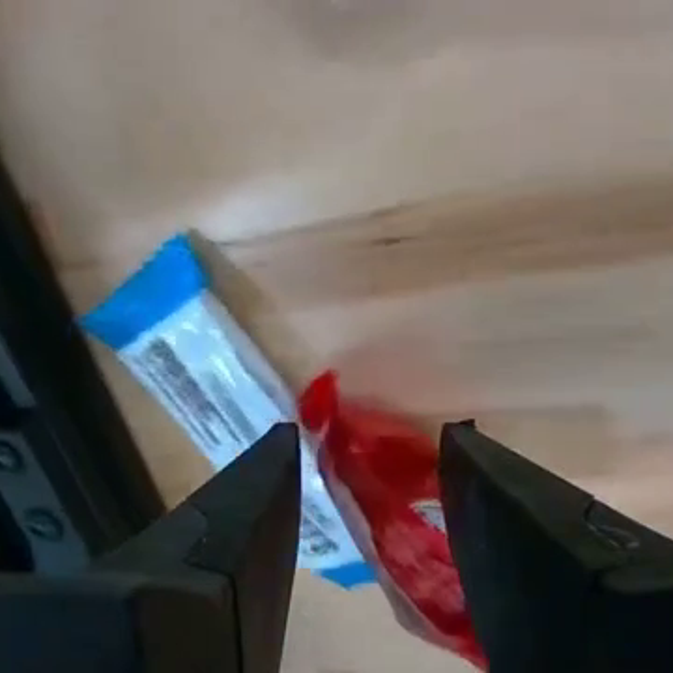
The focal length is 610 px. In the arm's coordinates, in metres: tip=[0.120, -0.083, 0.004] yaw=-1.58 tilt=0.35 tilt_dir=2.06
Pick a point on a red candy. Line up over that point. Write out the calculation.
Red candy: pixel (387, 515)
Spot straight below the gripper: (398, 377)
Error right in the picture ≈ 0.003 m
Error up in the picture ≈ -0.021 m
Picture right, in the arm's axes = (cos(yaw), sin(yaw)) = (cos(-1.58), sin(-1.58)) = (-0.009, -1.000)
Picture up, in the arm's axes = (-sin(yaw), cos(yaw)) = (1.000, -0.009)
Move = error right × picture right + error up × picture up = 0.003 × (-0.009, -1.000) + (-0.021) × (1.000, -0.009) = (-0.021, -0.003) m
New position = tip + move = (0.120, -0.083) + (-0.021, -0.003) = (0.099, -0.086) m
Length of the move = √((-0.021)² + (-0.003)²) = 0.021 m
Lined up before the move (within 0.02 m)? 0.021 ≥ 0.02, so no
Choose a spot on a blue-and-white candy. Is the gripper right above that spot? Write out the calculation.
Blue-and-white candy: pixel (197, 382)
Spot straight below the gripper: (398, 377)
Error right in the picture ≈ -0.045 m
Error up in the picture ≈ -0.005 m
Picture right, in the arm's axes = (cos(yaw), sin(yaw)) = (cos(-1.58), sin(-1.58)) = (-0.009, -1.000)
Picture up, in the arm's axes = (-sin(yaw), cos(yaw)) = (1.000, -0.009)
Move = error right × picture right + error up × picture up = -0.045 × (-0.009, -1.000) + (-0.005) × (1.000, -0.009) = (-0.005, 0.045) m
New position = tip + move = (0.120, -0.083) + (-0.005, 0.045) = (0.115, -0.038) m
Length of the move = √((-0.005)² + 0.045²) = 0.045 m
Lined up (within 0.02 m)? 0.045 ≥ 0.02, so no
